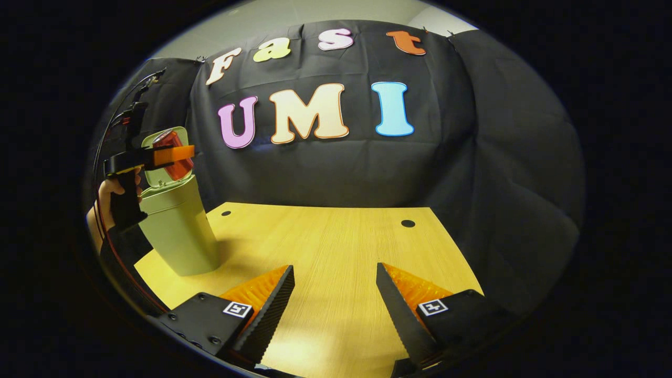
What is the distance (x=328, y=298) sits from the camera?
0.31 metres

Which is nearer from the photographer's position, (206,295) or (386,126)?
(206,295)

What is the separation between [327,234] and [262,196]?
477 mm

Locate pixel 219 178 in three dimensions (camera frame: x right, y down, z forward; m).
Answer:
(-0.665, -0.187, 0.859)

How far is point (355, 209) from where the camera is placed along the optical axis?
0.72 m

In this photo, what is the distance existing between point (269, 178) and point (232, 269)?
53.7 centimetres

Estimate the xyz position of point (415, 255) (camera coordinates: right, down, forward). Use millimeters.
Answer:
(230, 153, 413)

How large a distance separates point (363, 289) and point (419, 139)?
0.65 meters

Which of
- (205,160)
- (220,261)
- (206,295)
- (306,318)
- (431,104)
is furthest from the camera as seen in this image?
(205,160)

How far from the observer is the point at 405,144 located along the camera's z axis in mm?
615

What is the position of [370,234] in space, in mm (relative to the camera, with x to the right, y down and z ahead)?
(127, 104, 532)

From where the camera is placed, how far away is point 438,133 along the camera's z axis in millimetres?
562

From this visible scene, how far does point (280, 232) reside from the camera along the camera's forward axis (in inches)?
22.37

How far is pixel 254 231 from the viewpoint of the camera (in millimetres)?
577

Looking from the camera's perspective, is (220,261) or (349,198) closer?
(220,261)

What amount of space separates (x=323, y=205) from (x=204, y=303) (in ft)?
2.42

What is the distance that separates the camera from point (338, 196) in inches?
29.96

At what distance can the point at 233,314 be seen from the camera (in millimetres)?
60

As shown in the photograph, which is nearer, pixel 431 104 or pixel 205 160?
pixel 431 104

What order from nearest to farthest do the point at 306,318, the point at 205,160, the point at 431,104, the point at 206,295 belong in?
the point at 206,295
the point at 306,318
the point at 431,104
the point at 205,160

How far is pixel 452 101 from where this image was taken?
19.07 inches

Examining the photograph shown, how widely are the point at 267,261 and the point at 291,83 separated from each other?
0.83 m

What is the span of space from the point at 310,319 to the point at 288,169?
0.68 m
